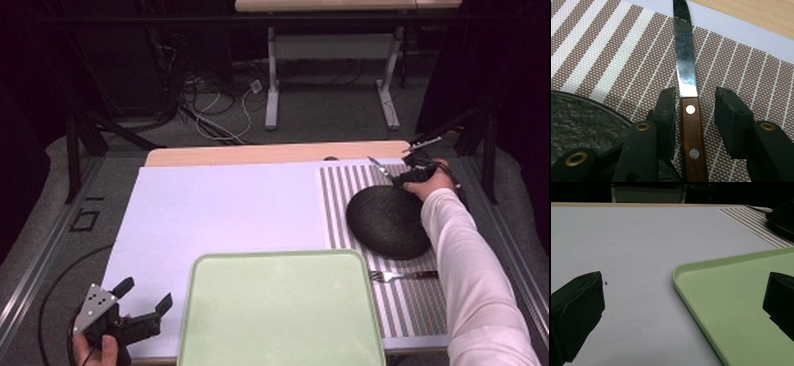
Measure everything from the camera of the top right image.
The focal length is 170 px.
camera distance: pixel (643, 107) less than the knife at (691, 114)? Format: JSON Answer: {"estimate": false}
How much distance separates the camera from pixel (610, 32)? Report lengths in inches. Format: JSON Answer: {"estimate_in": 5.7}
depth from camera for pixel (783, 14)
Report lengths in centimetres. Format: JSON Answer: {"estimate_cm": 17.8}
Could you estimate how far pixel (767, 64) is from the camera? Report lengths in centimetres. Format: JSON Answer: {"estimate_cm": 13.0}
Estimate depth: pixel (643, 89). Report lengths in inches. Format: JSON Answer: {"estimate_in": 4.9}
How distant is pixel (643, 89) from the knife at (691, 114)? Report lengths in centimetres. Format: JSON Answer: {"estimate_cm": 4.5}
